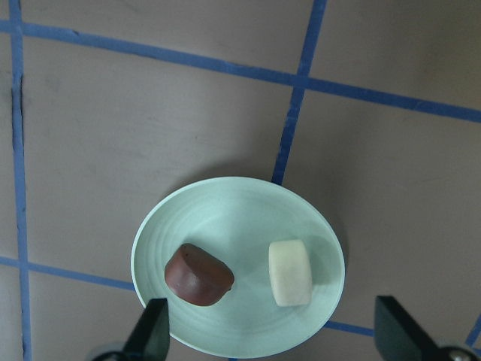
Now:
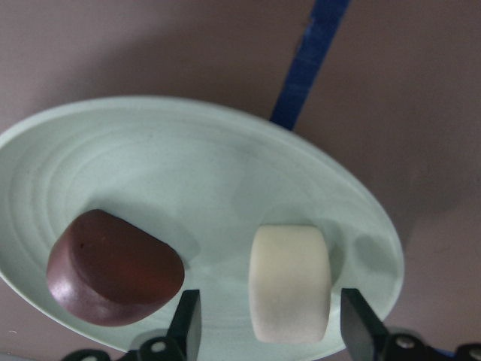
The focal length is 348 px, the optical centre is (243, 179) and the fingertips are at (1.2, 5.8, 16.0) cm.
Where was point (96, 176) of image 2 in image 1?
[190, 224]
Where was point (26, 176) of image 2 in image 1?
[159, 225]
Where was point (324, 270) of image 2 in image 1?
[306, 261]
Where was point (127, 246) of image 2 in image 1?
[206, 258]
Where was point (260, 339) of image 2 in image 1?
[279, 304]
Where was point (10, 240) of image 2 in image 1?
[142, 264]
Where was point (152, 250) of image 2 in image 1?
[217, 262]
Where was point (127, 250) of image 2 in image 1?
[206, 259]
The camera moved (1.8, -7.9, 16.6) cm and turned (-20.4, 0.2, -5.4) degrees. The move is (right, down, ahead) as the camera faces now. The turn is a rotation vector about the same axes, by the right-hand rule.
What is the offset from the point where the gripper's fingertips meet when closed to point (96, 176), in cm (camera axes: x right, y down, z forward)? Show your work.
Match in image 1: (190, 224)
Lens distortion: small
Corrected for the turn = (190, 224) rotated by (20.4, -0.2, 5.4) degrees = (190, 93)
Disparity in x = 190 - 96 = 94 px
Pixels from centre = 190 - 243 = -53 px
Depth = (focal length · move right - pixels from centre · move ahead) / disparity = (348 · 1.8 - (-53) · 16.6) / 94 = (626.4 - (-879.8)) / 94 = 1506.2 / 94 = 16.0 cm
Right of the camera = (x - centre x) · depth / focal length = (96 - 243) · 16.0 / 348 = -6.8 cm
Down from the camera = (y - centre y) · depth / focal length = (176 - 179) · 16.0 / 348 = -0.1 cm
From the fingertips = (right, down, depth) - fingertips = (-6.8, -0.1, 16.0) - (1.2, 5.8, 16.0) = (-8.0, -5.9, 0.0) cm
Between the fingers? no
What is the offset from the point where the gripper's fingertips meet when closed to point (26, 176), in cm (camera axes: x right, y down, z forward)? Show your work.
Match in image 1: (159, 225)
Lens distortion: small
Corrected for the turn = (159, 225) rotated by (20.4, -0.2, 5.4) degrees = (158, 91)
Disparity in x = 158 - 26 = 132 px
Pixels from centre = 158 - 243 = -85 px
Depth = (focal length · move right - pixels from centre · move ahead) / disparity = (348 · 1.8 - (-85) · 16.6) / 132 = (626.4 - (-1411)) / 132 = 2037.4 / 132 = 15.4 cm
Right of the camera = (x - centre x) · depth / focal length = (26 - 243) · 15.4 / 348 = -9.6 cm
Down from the camera = (y - centre y) · depth / focal length = (176 - 179) · 15.4 / 348 = -0.1 cm
From the fingertips = (right, down, depth) - fingertips = (-9.6, -0.1, 15.4) - (1.2, 5.8, 16.0) = (-10.8, -5.9, -0.6) cm
Between the fingers? no
